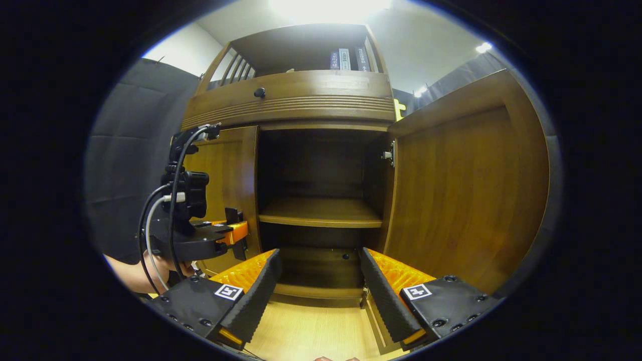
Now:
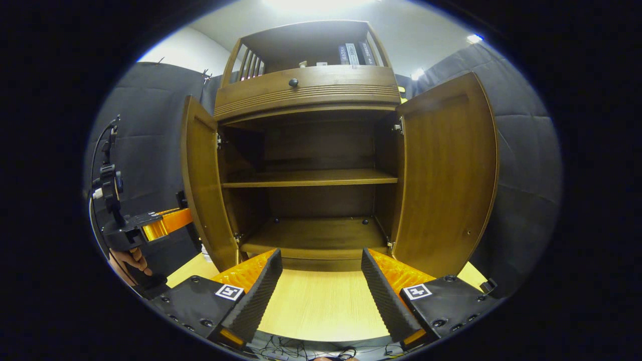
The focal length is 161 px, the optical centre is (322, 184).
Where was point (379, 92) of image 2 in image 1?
[368, 106]
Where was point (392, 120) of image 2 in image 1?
[382, 145]
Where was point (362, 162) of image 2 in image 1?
[348, 189]
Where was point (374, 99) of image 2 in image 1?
[361, 115]
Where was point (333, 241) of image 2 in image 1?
[305, 276]
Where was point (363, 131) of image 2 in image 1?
[352, 153]
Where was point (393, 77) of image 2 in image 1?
[389, 88]
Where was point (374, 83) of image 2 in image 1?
[363, 94]
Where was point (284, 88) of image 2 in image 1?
[253, 99]
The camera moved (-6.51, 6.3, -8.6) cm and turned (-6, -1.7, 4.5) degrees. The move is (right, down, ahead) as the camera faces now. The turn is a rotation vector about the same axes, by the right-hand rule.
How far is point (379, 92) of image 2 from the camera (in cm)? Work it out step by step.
Same point in image 1: (368, 106)
Lens distortion: too large to triangulate
Depth ≈ 34.6 cm
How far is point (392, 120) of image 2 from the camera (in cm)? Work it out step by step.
Same point in image 1: (382, 145)
Lens distortion: too large to triangulate
Depth ≈ 41.4 cm
